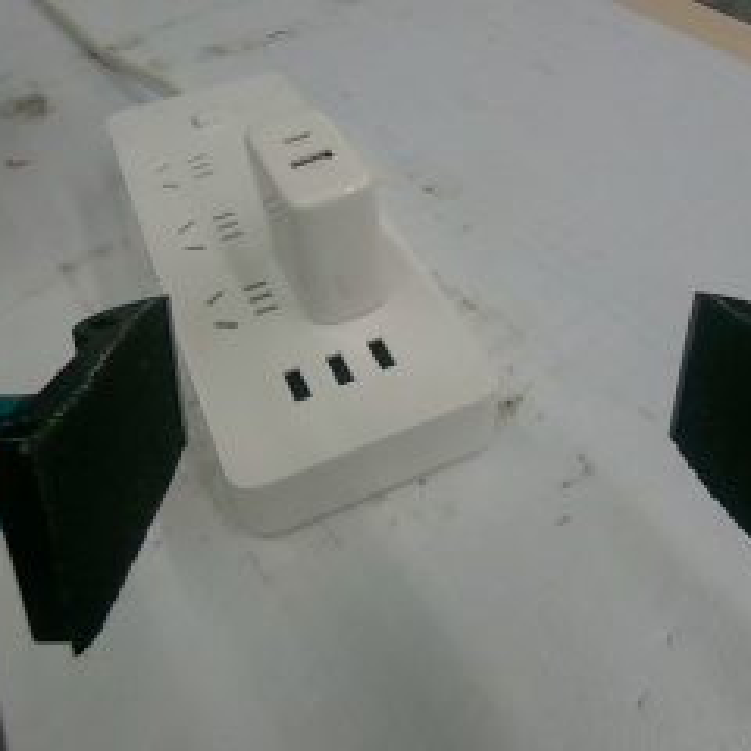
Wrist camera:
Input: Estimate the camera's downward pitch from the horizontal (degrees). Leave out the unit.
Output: 52
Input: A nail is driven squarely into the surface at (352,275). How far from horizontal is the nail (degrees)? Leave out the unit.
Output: 0
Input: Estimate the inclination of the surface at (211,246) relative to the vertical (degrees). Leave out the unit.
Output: 90
